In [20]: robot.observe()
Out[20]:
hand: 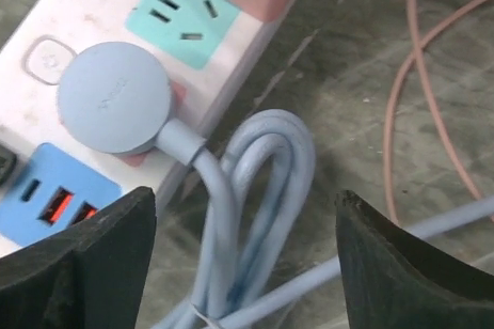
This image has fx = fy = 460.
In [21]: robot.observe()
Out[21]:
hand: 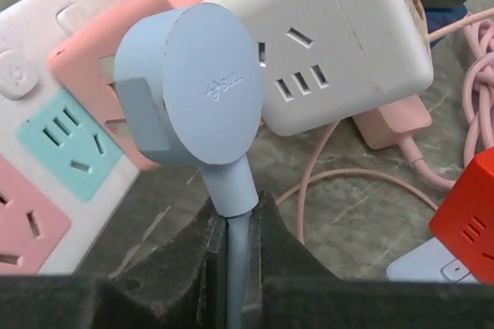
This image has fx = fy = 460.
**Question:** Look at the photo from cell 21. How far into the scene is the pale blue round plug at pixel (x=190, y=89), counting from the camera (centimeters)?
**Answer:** 10.0

